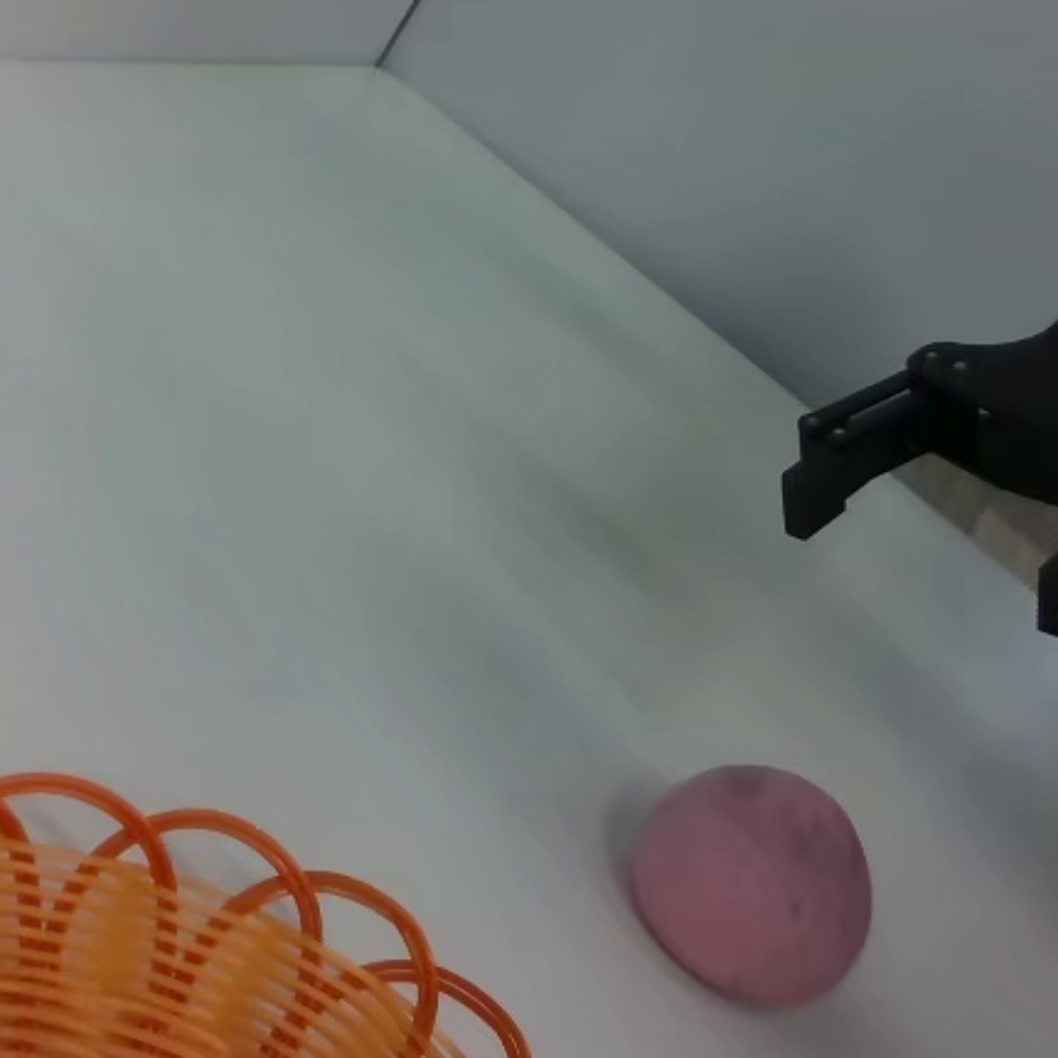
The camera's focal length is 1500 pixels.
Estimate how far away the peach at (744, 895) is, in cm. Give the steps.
Physical span ≈ 6.2 cm
Edges: (689, 973), (821, 789)
Span in the image = √((821 − 689)² + (973 − 789)²) = 226 px
Depth = focal length × physical span ÷ span in the image = 1500 × 6.2 ÷ 226 = 41.2 cm
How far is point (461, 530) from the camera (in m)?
0.53
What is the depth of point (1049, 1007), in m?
0.49
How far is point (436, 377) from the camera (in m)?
0.61
